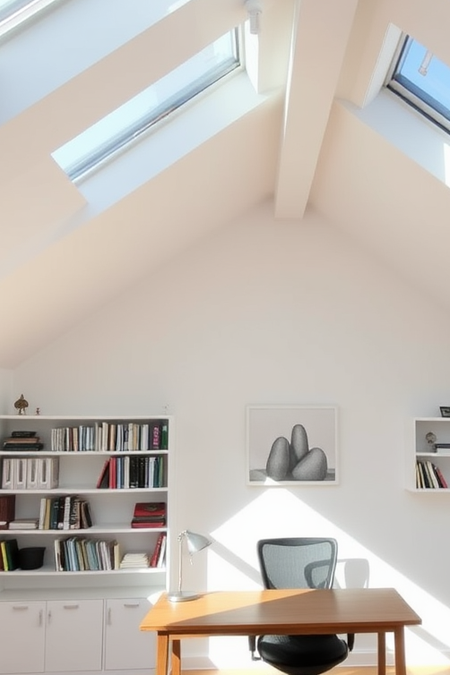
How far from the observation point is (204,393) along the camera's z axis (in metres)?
6.08

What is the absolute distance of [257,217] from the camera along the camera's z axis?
6.30 m

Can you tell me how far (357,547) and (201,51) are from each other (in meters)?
3.81

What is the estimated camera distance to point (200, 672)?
573 cm

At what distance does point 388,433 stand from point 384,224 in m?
1.66

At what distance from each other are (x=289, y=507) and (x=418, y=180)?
2772mm

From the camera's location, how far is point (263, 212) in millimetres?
6301

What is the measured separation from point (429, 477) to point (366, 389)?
2.80ft

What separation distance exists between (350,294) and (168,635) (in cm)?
311

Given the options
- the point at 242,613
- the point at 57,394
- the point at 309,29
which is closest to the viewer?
the point at 309,29

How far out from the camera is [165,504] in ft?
19.3

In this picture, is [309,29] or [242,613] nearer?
[309,29]

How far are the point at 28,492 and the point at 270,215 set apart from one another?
2829 mm

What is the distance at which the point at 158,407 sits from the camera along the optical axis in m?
6.09

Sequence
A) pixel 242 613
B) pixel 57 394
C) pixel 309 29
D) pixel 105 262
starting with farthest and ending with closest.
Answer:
pixel 57 394 > pixel 105 262 > pixel 242 613 > pixel 309 29

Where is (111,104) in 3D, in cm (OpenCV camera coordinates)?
(-45, -94, 331)

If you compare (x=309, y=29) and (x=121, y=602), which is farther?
(x=121, y=602)

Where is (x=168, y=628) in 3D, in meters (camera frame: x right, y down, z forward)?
(-0.30, 1.53, 4.04)

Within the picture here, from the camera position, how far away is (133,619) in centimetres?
555

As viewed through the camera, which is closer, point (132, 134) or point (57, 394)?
point (132, 134)

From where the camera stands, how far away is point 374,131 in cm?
426

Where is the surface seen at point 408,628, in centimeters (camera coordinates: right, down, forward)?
(142, 227, 578)

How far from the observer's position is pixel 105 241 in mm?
4873
